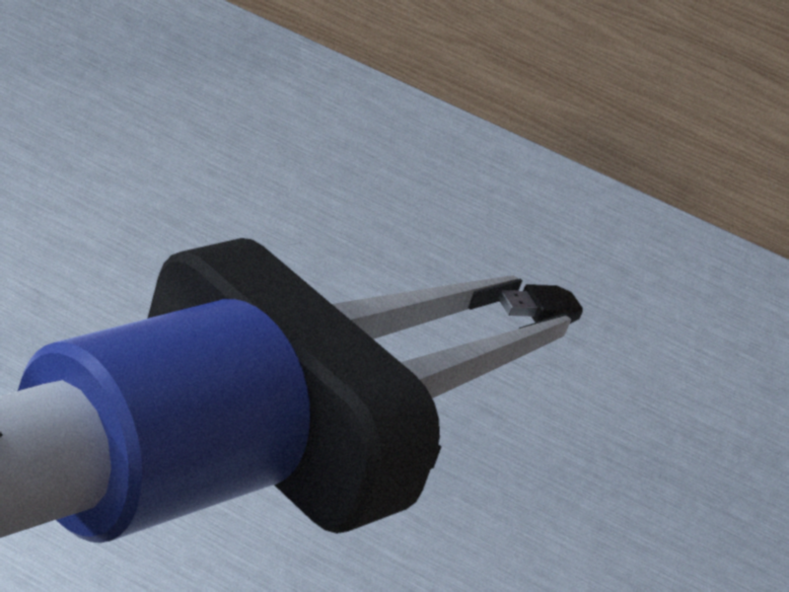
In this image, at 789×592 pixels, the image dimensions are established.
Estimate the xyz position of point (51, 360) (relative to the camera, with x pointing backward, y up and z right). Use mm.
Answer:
(-641, -21, -111)

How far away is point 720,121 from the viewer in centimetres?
189.6

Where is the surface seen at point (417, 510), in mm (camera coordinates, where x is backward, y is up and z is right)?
(-1012, -109, 12)

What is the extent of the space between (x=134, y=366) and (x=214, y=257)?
0.289 ft

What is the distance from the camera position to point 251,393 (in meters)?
0.654

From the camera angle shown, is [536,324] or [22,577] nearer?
[536,324]

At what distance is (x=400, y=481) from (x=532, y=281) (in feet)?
1.378

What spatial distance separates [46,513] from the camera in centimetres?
61.9

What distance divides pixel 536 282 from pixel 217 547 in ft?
0.751

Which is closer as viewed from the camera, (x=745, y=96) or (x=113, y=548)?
(x=113, y=548)

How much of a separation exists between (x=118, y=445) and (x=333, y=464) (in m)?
0.083

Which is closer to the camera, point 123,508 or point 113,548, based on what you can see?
point 123,508

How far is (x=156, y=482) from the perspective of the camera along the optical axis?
2.063 feet

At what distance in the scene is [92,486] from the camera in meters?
0.627

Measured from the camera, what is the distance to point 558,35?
76.79 inches

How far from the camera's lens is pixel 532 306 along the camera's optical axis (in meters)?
0.796

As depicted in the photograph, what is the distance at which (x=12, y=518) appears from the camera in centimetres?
60.8
